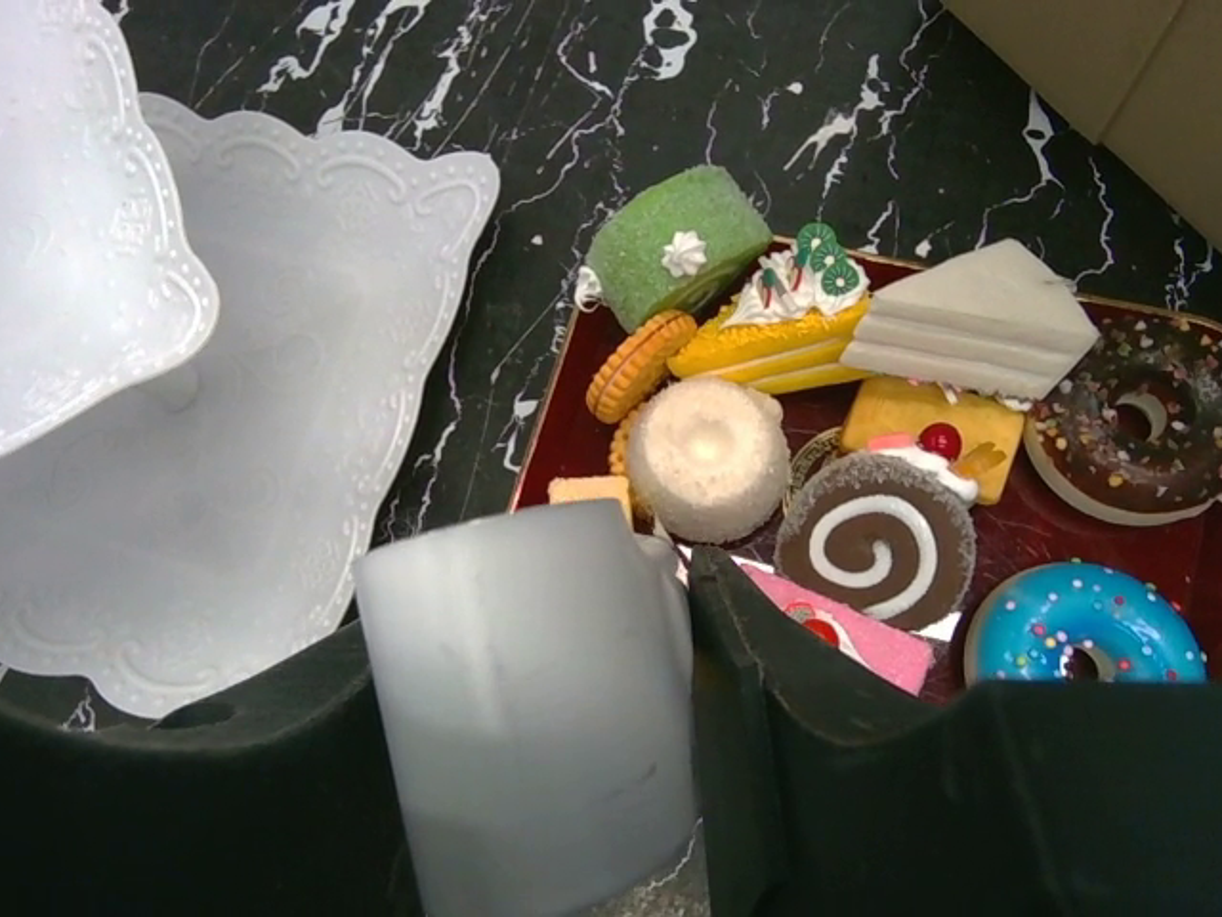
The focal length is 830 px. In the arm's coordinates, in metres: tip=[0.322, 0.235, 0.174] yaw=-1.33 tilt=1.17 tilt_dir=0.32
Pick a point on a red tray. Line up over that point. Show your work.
Red tray: at (1190, 554)
Going straight down, the gripper lands at: (683, 639)
Offset right in the image ≈ 0.170 m
Offset up in the image ≈ 0.023 m
Image right, in the arm's axes = (cos(yaw), sin(yaw)) = (cos(-1.33), sin(-1.33)) = (0.238, -0.971)
Image up, in the arm's axes = (-sin(yaw), cos(yaw)) = (0.971, 0.238)
Move = offset right * image right + offset up * image up = 0.170 * (0.238, -0.971) + 0.023 * (0.971, 0.238) = (0.063, -0.160) m
New position = tip + move = (0.322, 0.235) + (0.063, -0.160) = (0.385, 0.075) m
Distance to move = sqrt(0.063^2 + (-0.160)^2) = 0.172 m
Lined up before moving (within 0.02 m)? 0.172 >= 0.02, so no
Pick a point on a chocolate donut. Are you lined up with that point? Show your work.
Chocolate donut: at (1140, 476)
Going straight down, the gripper lands at: (683, 639)
Offset right in the image ≈ 0.148 m
Offset up in the image ≈ 0.044 m
Image right, in the arm's axes = (cos(yaw), sin(yaw)) = (cos(-1.33), sin(-1.33)) = (0.238, -0.971)
Image up, in the arm's axes = (-sin(yaw), cos(yaw)) = (0.971, 0.238)
Move = offset right * image right + offset up * image up = 0.148 * (0.238, -0.971) + 0.044 * (0.971, 0.238) = (0.078, -0.133) m
New position = tip + move = (0.322, 0.235) + (0.078, -0.133) = (0.400, 0.102) m
Distance to move = sqrt(0.078^2 + (-0.133)^2) = 0.154 m
Lined up (within 0.02 m)? 0.154 >= 0.02, so no
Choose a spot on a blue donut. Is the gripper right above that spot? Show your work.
Blue donut: at (1068, 610)
Going straight down, the gripper lands at: (683, 639)
Offset right in the image ≈ 0.120 m
Offset up in the image ≈ 0.003 m
Image right, in the arm's axes = (cos(yaw), sin(yaw)) = (cos(-1.33), sin(-1.33)) = (0.238, -0.971)
Image up, in the arm's axes = (-sin(yaw), cos(yaw)) = (0.971, 0.238)
Move = offset right * image right + offset up * image up = 0.120 * (0.238, -0.971) + 0.003 * (0.971, 0.238) = (0.031, -0.116) m
New position = tip + move = (0.322, 0.235) + (0.031, -0.116) = (0.353, 0.119) m
Distance to move = sqrt(0.031^2 + (-0.116)^2) = 0.120 m
Lined up (within 0.02 m)? 0.120 >= 0.02, so no
